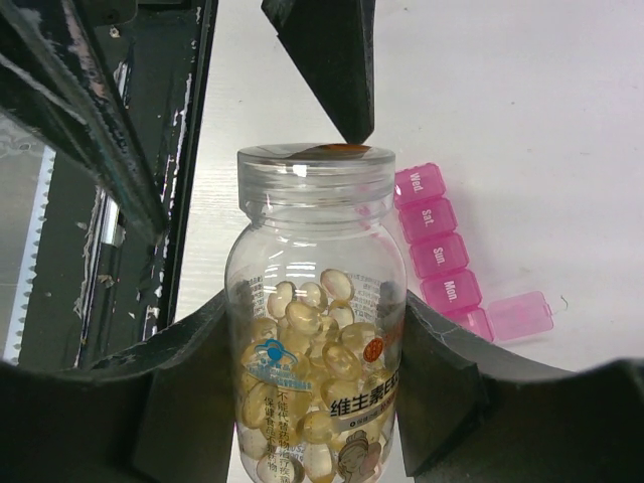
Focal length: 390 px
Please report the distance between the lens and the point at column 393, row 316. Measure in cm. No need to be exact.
The camera is 10 centimeters from the point at column 393, row 316.

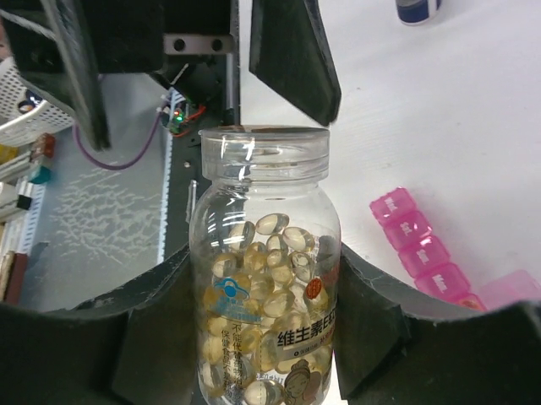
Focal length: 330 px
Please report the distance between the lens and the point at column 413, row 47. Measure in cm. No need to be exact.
The camera is 40 centimeters from the point at column 413, row 47.

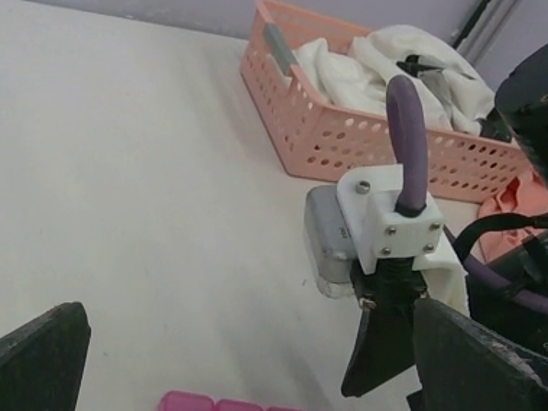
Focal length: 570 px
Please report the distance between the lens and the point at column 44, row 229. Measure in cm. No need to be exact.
The camera is 36 centimeters from the point at column 44, row 229.

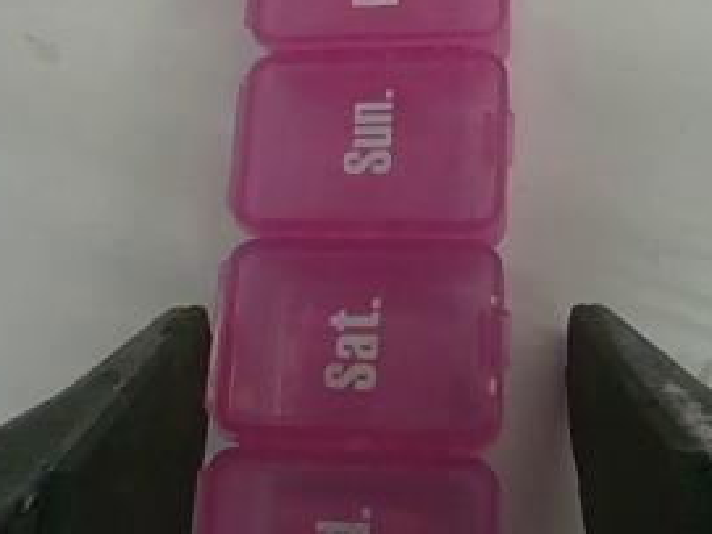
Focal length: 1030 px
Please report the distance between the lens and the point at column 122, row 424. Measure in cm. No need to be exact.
The camera is 10 centimeters from the point at column 122, row 424.

